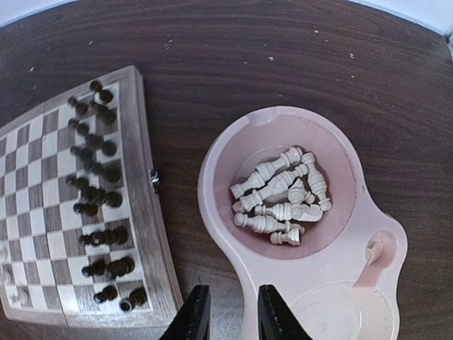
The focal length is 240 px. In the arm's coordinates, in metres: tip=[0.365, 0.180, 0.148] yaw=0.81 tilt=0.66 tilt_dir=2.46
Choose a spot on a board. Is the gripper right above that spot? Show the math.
Board: pixel (41, 228)
Where the gripper would land: (241, 265)
Gap right in the image ≈ -0.234 m
Gap up in the image ≈ 0.019 m
Image right, in the arm's axes = (cos(yaw), sin(yaw)) = (cos(0.81), sin(0.81)) = (0.689, 0.724)
Image up, in the arm's axes = (-sin(yaw), cos(yaw)) = (-0.724, 0.689)
Move = gap right × image right + gap up × image up = -0.234 × (0.689, 0.724) + 0.019 × (-0.724, 0.689) = (-0.175, -0.156) m
Goal = tip + move = (0.365, 0.180) + (-0.175, -0.156) = (0.190, 0.024) m
Distance to move = √((-0.175)² + (-0.156)²) = 0.234 m
Lined up (within 0.02 m)? 0.234 ≥ 0.02, so no
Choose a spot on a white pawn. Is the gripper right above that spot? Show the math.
White pawn: pixel (316, 182)
Where the gripper would land: (241, 265)
Gap right in the image ≈ 0.072 m
Gap up in the image ≈ 0.069 m
Image right, in the arm's axes = (cos(yaw), sin(yaw)) = (cos(0.81), sin(0.81)) = (0.689, 0.724)
Image up, in the arm's axes = (-sin(yaw), cos(yaw)) = (-0.724, 0.689)
Move = gap right × image right + gap up × image up = 0.072 × (0.689, 0.724) + 0.069 × (-0.724, 0.689) = (0.000, 0.100) m
Goal = tip + move = (0.365, 0.180) + (0.000, 0.100) = (0.365, 0.280) m
Distance to move = √(0.000² + 0.100²) = 0.100 m
Lined up (within 0.02 m)? 0.100 ≥ 0.02, so no
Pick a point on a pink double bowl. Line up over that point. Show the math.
Pink double bowl: pixel (337, 280)
Where the gripper would land: (241, 265)
Gap right in the image ≈ 0.078 m
Gap up in the image ≈ -0.018 m
Image right, in the arm's axes = (cos(yaw), sin(yaw)) = (cos(0.81), sin(0.81)) = (0.689, 0.724)
Image up, in the arm's axes = (-sin(yaw), cos(yaw)) = (-0.724, 0.689)
Move = gap right × image right + gap up × image up = 0.078 × (0.689, 0.724) + (-0.018) × (-0.724, 0.689) = (0.067, 0.044) m
Goal = tip + move = (0.365, 0.180) + (0.067, 0.044) = (0.432, 0.224) m
Distance to move = √(0.067² + 0.044²) = 0.080 m
Lined up already (within 0.02 m)? 0.080 ≥ 0.02, so no
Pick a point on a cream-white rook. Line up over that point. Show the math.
Cream-white rook: pixel (263, 173)
Where the gripper would land: (241, 265)
Gap right in the image ≈ 0.022 m
Gap up in the image ≈ 0.080 m
Image right, in the arm's axes = (cos(yaw), sin(yaw)) = (cos(0.81), sin(0.81)) = (0.689, 0.724)
Image up, in the arm's axes = (-sin(yaw), cos(yaw)) = (-0.724, 0.689)
Move = gap right × image right + gap up × image up = 0.022 × (0.689, 0.724) + 0.080 × (-0.724, 0.689) = (-0.043, 0.071) m
Goal = tip + move = (0.365, 0.180) + (-0.043, 0.071) = (0.322, 0.251) m
Distance to move = √((-0.043)² + 0.071²) = 0.083 m
Lined up already (within 0.02 m)? 0.083 ≥ 0.02, so no
